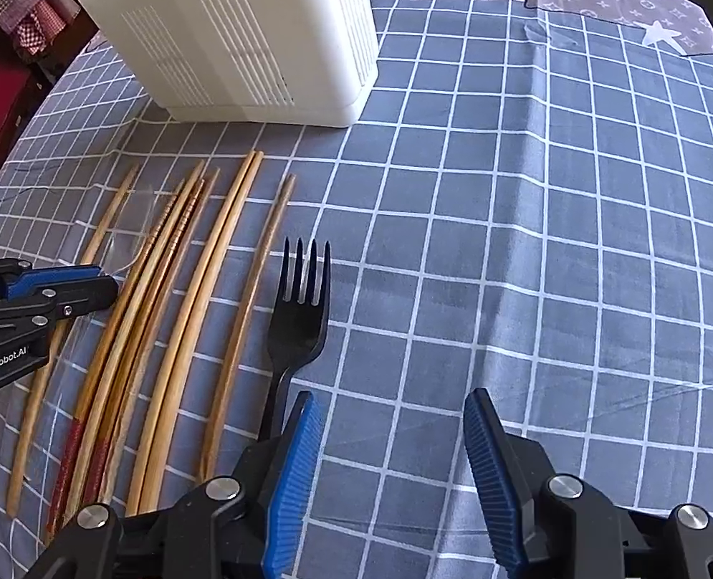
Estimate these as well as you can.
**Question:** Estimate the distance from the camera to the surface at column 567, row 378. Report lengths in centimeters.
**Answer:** 15.8

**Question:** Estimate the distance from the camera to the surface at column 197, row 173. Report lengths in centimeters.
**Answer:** 23.2

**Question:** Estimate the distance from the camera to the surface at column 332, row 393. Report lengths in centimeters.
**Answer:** 17.6

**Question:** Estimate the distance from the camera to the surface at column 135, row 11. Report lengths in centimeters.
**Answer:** 16.3

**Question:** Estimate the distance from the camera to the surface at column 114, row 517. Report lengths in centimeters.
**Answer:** 6.7

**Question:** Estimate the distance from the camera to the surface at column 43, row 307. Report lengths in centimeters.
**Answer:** 15.7

